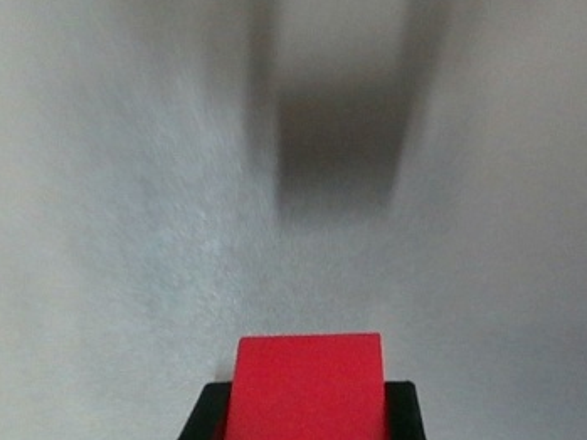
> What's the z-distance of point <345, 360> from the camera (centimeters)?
16 cm
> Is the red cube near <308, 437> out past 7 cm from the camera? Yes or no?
Yes
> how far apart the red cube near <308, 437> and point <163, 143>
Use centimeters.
10 cm
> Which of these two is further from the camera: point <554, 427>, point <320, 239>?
Point <554, 427>
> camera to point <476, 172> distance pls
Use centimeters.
21 cm
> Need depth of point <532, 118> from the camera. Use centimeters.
20 cm
